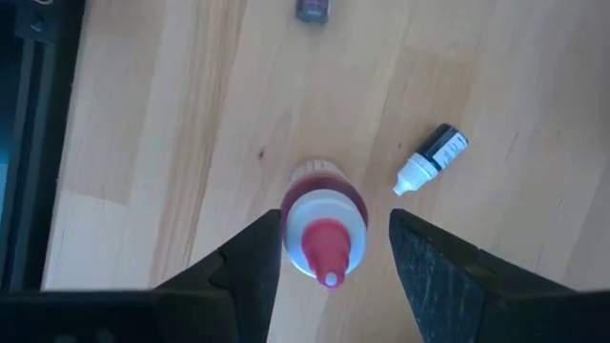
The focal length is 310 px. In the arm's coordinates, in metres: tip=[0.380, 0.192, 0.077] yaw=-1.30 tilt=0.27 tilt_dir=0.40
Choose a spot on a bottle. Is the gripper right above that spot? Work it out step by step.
Bottle: pixel (324, 224)
Spot straight below the gripper: (334, 223)
Offset right in the picture ~ -0.004 m
Offset up in the picture ~ 0.003 m
Picture right, in the arm's axes = (cos(yaw), sin(yaw)) = (cos(-1.30), sin(-1.30)) = (0.267, -0.964)
Picture up, in the arm's axes = (-sin(yaw), cos(yaw)) = (0.964, 0.267)
Move = offset right * picture right + offset up * picture up = -0.004 * (0.267, -0.964) + 0.003 * (0.964, 0.267) = (0.002, 0.005) m
Goal = tip + move = (0.380, 0.192) + (0.002, 0.005) = (0.382, 0.197) m
Length of the move = sqrt(0.002**2 + 0.005**2) = 0.005 m
Lined up (within 0.02 m)? 0.005 < 0.02, so yes
